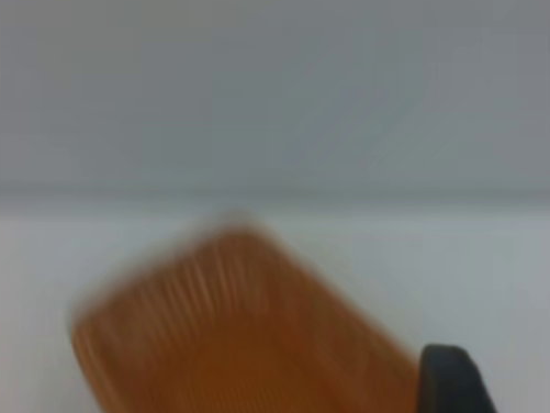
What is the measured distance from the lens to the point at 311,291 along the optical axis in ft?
1.936

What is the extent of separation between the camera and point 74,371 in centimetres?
62.4

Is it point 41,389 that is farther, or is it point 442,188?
point 442,188

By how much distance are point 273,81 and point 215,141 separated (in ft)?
0.327

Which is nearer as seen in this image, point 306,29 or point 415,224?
point 306,29

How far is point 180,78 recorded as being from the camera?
0.677 metres

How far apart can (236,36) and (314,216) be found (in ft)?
0.776

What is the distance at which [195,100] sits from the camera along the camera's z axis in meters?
0.695

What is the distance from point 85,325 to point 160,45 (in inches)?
10.81

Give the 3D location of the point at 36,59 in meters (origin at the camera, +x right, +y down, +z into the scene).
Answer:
(-0.234, -0.144, 0.667)

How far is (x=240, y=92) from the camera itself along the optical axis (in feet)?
2.256

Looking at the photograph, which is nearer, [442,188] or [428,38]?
[428,38]

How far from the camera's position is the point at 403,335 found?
63.4cm

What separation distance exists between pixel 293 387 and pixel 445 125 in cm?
32.0

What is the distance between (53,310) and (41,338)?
37 millimetres

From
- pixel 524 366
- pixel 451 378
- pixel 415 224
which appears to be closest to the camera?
pixel 451 378

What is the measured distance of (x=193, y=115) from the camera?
0.709 m

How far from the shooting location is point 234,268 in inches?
25.04

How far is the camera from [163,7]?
62.4 centimetres

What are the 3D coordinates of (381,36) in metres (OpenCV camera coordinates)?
(0.101, -0.161, 0.641)

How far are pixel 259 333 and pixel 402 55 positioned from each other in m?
0.302

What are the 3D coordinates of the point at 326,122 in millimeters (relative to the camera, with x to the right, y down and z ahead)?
(55, -89, 711)

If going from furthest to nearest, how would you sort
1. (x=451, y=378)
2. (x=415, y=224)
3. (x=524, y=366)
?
(x=415, y=224) → (x=524, y=366) → (x=451, y=378)
